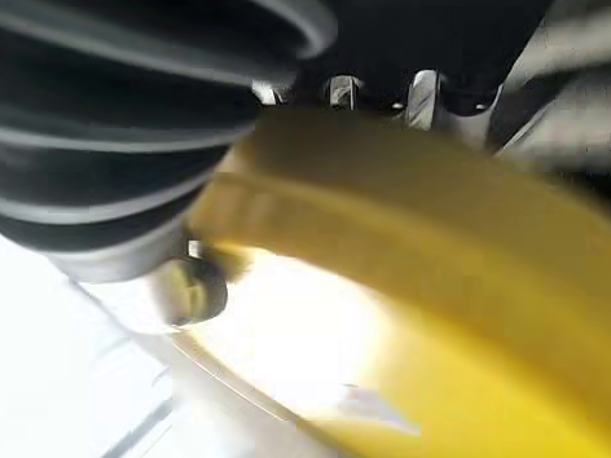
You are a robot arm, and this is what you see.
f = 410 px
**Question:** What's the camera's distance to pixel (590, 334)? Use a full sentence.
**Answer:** Pixel (590, 334) appears at a camera distance of 79 mm.

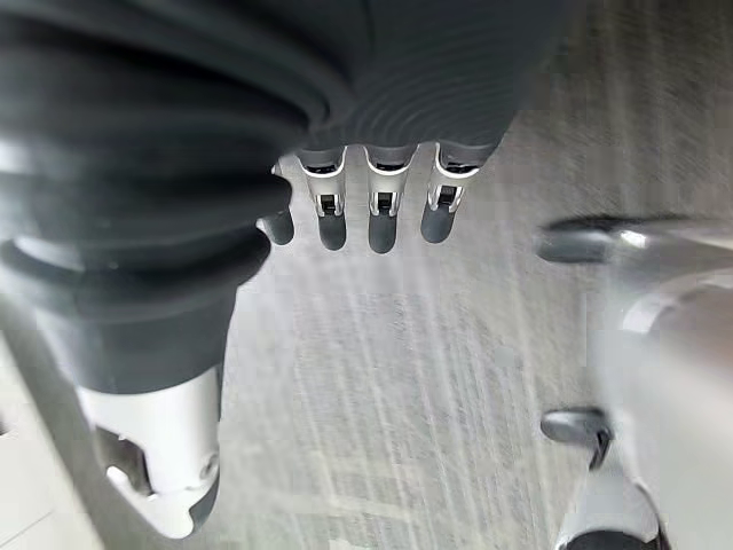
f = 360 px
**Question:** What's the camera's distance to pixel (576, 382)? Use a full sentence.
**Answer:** Pixel (576, 382) appears at a camera distance of 610 mm.

